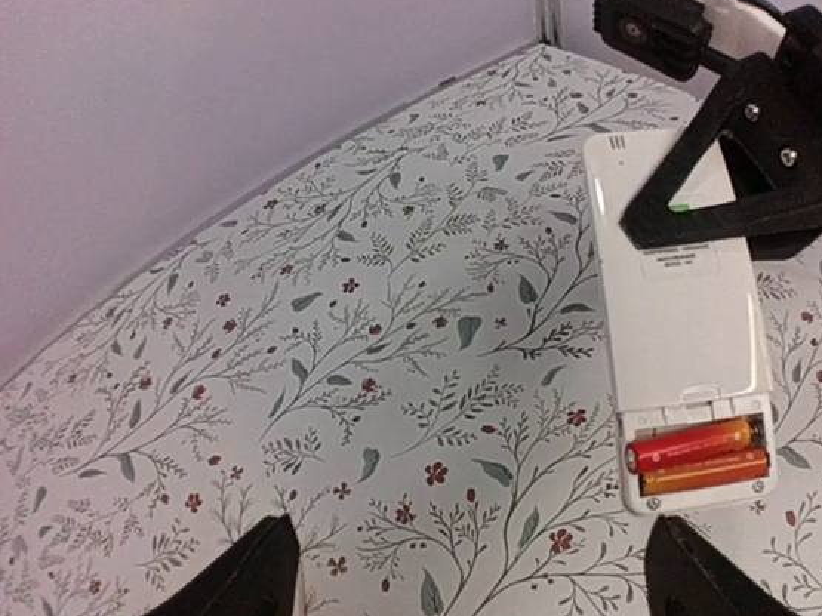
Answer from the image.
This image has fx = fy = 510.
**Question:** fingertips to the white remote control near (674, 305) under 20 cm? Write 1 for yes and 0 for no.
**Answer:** 1

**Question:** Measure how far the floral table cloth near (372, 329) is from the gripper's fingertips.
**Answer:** Something like 33.8 cm.

